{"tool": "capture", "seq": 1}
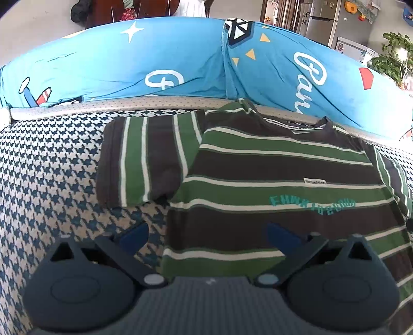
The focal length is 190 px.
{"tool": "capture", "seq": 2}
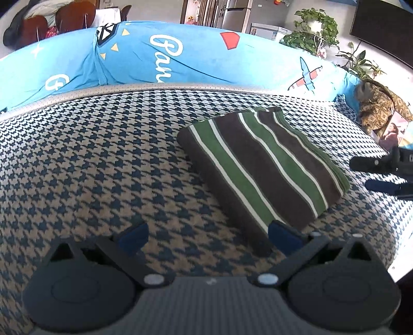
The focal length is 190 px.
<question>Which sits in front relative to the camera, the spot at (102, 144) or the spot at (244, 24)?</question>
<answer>The spot at (102, 144).</answer>
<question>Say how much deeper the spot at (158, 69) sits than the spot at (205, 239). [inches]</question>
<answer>9.2 in.</answer>
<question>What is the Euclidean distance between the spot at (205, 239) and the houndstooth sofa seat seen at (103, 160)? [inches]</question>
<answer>7.0 in.</answer>
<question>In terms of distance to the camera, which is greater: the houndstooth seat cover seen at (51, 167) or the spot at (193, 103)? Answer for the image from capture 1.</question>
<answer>The spot at (193, 103).</answer>
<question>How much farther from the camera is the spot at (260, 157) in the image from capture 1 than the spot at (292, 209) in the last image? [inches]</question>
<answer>1.6 in.</answer>
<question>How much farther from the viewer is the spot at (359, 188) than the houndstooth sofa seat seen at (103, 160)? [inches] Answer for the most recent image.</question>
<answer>1.6 in.</answer>
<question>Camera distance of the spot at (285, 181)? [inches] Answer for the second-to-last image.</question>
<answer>9.2 in.</answer>
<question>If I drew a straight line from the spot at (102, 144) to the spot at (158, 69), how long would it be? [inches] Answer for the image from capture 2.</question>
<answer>11.0 in.</answer>
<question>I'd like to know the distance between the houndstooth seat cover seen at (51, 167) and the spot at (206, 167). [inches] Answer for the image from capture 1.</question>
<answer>9.5 in.</answer>
